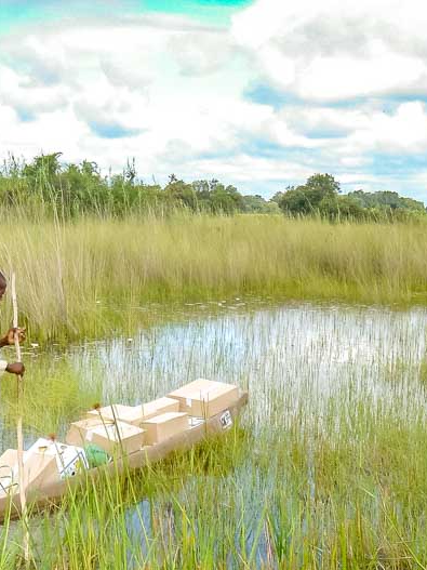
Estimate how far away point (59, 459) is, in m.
5.469
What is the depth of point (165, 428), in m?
6.191
